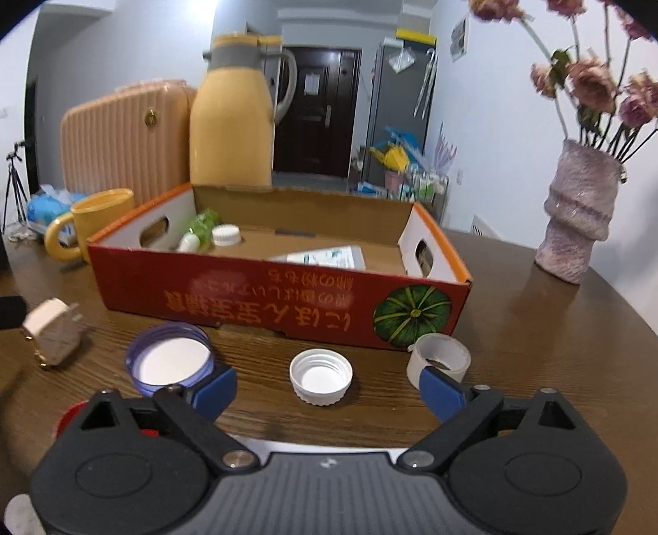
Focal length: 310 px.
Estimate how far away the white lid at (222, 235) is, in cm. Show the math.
Physical size ≈ 3.6 cm
Endpoints: (212, 237), (240, 233)
Apparent size = √((240 − 212)² + (237 − 233)²) = 28 px
Depth = focal length × physical size ÷ apparent size = 310 × 3.6 ÷ 28 = 39.9 cm
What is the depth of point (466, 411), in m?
0.07
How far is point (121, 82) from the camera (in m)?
1.93
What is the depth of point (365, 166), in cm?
283.1
